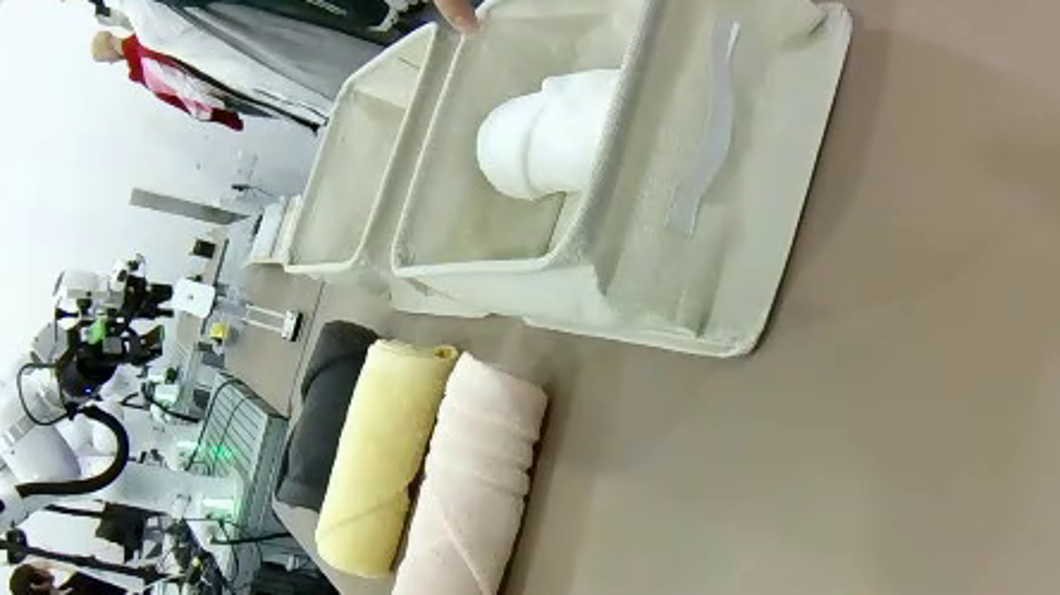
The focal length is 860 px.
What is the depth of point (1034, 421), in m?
0.32
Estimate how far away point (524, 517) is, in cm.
61.4
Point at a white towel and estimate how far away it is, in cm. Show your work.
Position in the image: (469, 517)
Opposite edges: (418, 502), (517, 528)
Size in the image = √((517 - 418)² + (528 - 502)²) = 102 px
Actual size ≈ 7.2 cm
Distance = focal length · actual size / size in the image = 860 · 7.2 / 102 = 60.7 cm
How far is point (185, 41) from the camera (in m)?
2.01
